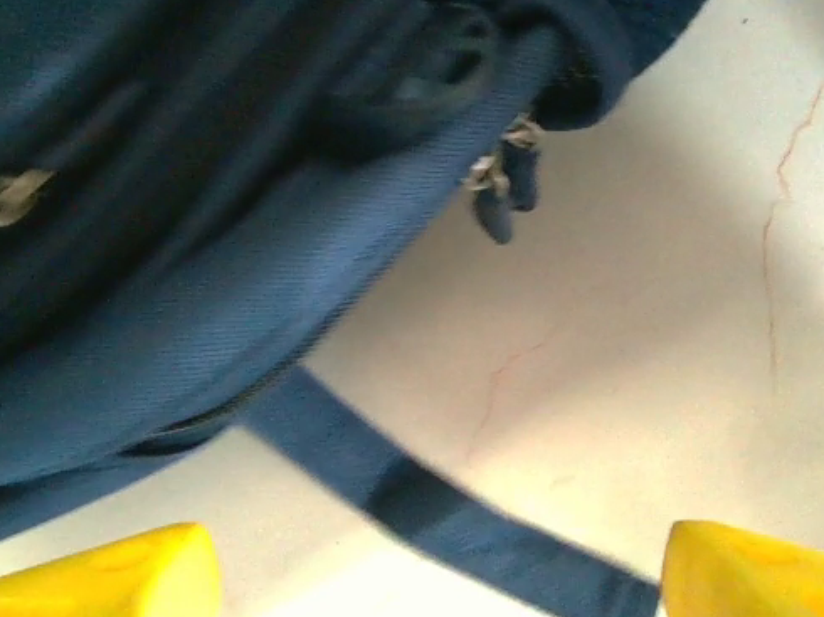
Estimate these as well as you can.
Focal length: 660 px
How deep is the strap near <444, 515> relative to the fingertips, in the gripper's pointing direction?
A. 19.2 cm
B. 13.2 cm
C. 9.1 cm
C. 9.1 cm
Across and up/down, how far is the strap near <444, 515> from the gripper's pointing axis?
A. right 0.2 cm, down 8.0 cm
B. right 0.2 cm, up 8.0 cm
A. right 0.2 cm, down 8.0 cm
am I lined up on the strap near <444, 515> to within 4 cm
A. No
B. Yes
A. No
